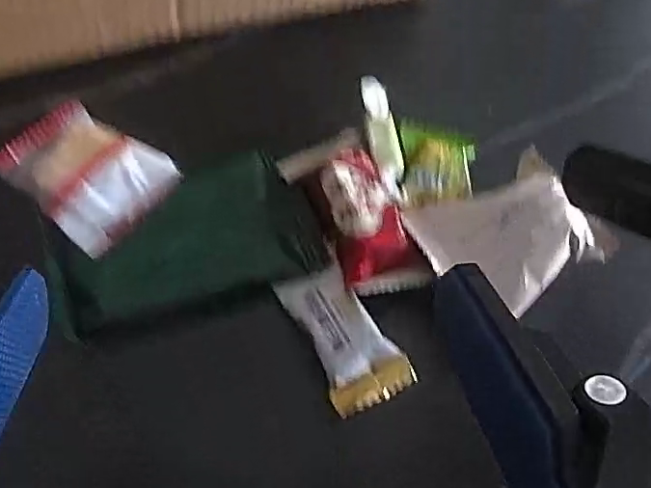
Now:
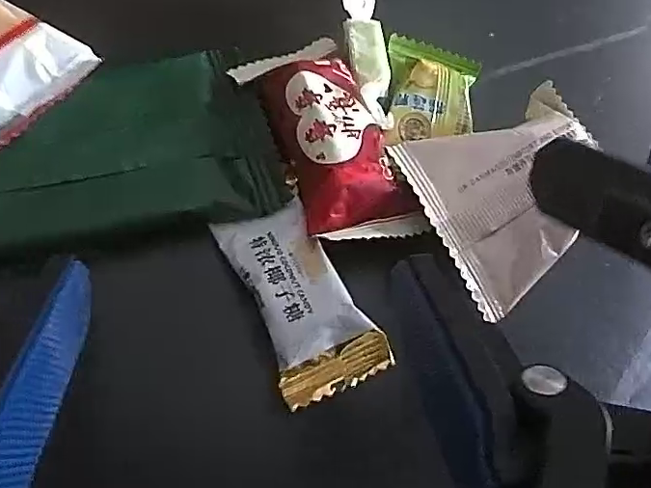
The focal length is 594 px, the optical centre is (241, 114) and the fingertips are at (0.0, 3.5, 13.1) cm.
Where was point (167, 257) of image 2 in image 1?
[240, 312]
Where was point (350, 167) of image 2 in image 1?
[373, 236]
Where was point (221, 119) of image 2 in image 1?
[275, 208]
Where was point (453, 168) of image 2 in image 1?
[455, 228]
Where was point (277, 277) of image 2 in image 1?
[324, 320]
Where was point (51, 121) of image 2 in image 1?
[149, 222]
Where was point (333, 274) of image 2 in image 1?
[365, 315]
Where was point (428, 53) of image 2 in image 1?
[434, 133]
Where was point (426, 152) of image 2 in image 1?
[433, 218]
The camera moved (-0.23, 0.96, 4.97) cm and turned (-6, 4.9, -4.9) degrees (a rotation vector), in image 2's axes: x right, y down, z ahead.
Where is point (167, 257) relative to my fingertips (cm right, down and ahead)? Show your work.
Same point in image 1: (240, 312)
Lens distortion: too large to triangulate
Depth ≈ 14.1 cm
Right of the camera = (x - centre x) · depth / focal length = (167 - 241) · 14.1 / 594 = -1.8 cm
Down from the camera = (y - centre y) · depth / focal length = (257 - 114) · 14.1 / 594 = 3.4 cm
Offset = (right, down, depth) - fingertips = (-1.8, 3.4, 14.1) - (0.0, 3.5, 13.1) = (-1.8, -0.1, 1.0) cm
Would closing now pinch that exact spot? maybe
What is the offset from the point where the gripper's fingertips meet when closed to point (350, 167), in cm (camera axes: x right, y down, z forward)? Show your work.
Same point in image 1: (373, 236)
Lens distortion: too large to triangulate
Depth ≈ 13.9 cm
Right of the camera = (x - centre x) · depth / focal length = (350 - 241) · 13.9 / 594 = 2.6 cm
Down from the camera = (y - centre y) · depth / focal length = (167 - 114) · 13.9 / 594 = 1.2 cm
Offset = (right, down, depth) - fingertips = (2.6, 1.2, 13.9) - (0.0, 3.5, 13.1) = (2.6, -2.3, 0.8) cm
Would closing now pinch that exact spot? no
